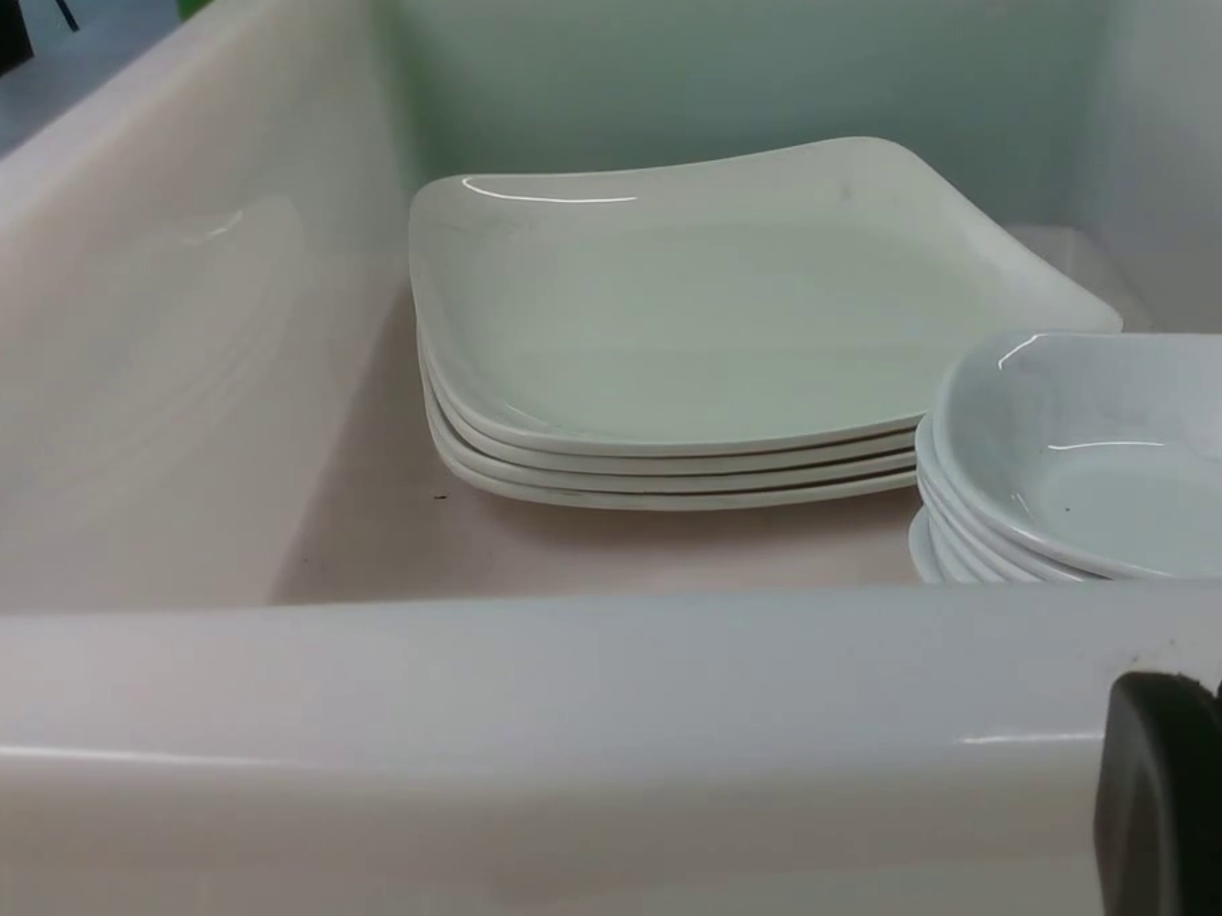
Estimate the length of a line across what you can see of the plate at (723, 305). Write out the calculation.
Real span ≈ 23.3 cm
Opposite edges: (424, 332), (1056, 270)
Span in pixels = √((1056 − 424)² + (332 − 270)²) = 635 px
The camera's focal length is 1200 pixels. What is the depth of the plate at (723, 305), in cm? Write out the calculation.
Distance = focal length × real span / span in pixels = 1200 × 23.3 / 635 = 44.0 cm
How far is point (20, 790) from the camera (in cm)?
12.6
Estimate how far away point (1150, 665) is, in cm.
12.9
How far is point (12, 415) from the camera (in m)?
0.260
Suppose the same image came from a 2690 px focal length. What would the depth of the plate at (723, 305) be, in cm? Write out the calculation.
Distance = focal length × real span / span in pixels = 2690 × 23.3 / 635 = 98.7 cm
